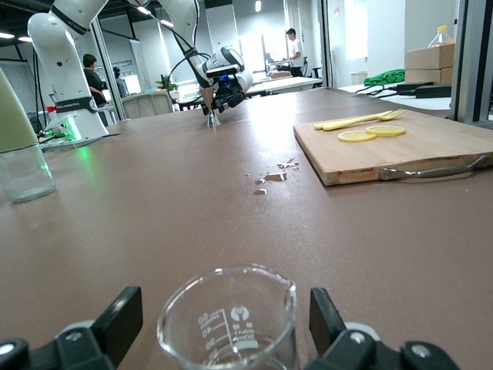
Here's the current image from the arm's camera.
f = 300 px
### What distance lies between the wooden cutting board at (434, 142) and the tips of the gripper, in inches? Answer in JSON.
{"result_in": 13.8}

